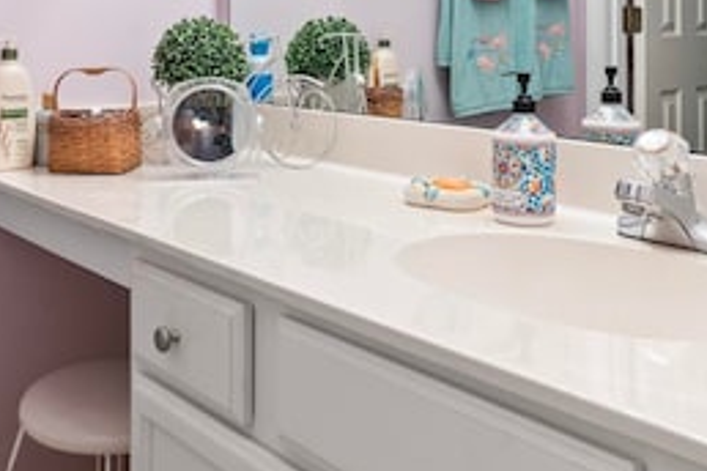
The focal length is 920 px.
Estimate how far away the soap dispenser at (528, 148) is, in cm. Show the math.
Opposite edges: (524, 71), (523, 224)
True size ≈ 20.1 cm
Apparent size = √((524 - 523)² + (224 - 71)²) = 153 px
Distance = focal length × true size / apparent size = 920 × 20.1 / 153 = 120.9 cm
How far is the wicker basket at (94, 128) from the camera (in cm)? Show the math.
Opposite edges: (94, 66), (94, 175)
True size ≈ 18.9 cm
Apparent size = 175 - 66 = 109 px
Distance = focal length × true size / apparent size = 920 × 18.9 / 109 = 159.5 cm
